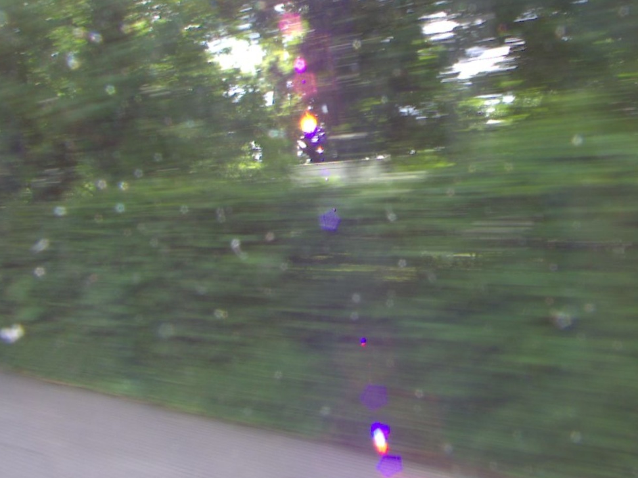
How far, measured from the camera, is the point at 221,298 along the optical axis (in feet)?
17.8

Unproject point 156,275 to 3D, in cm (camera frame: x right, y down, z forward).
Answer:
(-151, 32, 603)

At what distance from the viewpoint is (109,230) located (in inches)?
257

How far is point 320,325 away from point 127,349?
2470mm

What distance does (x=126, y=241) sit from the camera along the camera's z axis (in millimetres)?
6291

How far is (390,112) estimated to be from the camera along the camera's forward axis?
7863 mm

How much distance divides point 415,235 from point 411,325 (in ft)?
1.99

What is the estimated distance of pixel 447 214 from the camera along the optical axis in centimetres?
421

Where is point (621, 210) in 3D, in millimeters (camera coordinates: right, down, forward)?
(1670, -152, 3516)

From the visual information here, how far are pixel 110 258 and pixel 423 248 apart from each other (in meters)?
3.49

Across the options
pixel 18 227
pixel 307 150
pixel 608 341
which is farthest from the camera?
pixel 307 150

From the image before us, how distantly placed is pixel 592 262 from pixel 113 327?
454cm

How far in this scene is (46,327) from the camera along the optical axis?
23.3 ft

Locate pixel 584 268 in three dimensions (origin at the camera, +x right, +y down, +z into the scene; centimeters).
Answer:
(152, 16, 365)

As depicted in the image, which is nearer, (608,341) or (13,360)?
(608,341)

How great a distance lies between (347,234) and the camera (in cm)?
475

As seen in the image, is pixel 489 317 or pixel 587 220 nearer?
pixel 587 220

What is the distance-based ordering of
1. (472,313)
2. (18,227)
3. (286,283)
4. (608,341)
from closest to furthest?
(608,341)
(472,313)
(286,283)
(18,227)

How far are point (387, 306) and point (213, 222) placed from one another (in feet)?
6.03

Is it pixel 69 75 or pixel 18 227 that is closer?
pixel 69 75

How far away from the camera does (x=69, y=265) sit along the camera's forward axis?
6.98 m

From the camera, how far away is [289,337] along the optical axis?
16.6 ft

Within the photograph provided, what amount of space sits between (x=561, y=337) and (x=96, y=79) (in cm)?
553
